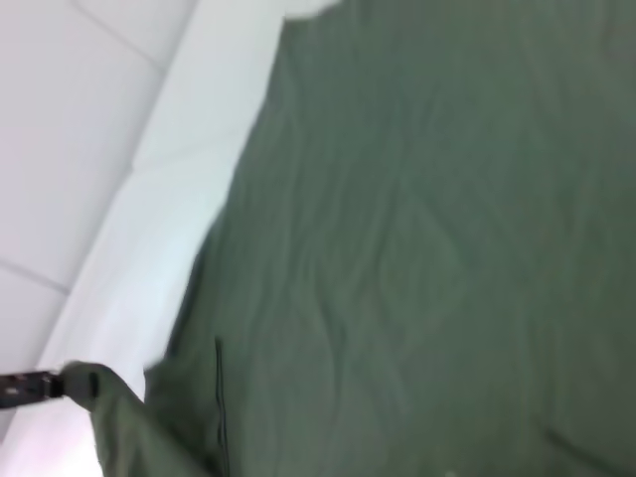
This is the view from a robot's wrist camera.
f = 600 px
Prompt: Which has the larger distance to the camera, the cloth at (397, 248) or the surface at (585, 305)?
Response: The cloth at (397, 248)

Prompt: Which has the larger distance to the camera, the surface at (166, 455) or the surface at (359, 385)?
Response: The surface at (166, 455)

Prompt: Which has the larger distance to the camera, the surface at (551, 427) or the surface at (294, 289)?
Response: The surface at (294, 289)

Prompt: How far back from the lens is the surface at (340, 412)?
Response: 38cm

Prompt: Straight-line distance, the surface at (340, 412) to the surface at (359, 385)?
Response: 2cm

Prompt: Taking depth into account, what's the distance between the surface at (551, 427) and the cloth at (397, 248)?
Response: 16cm

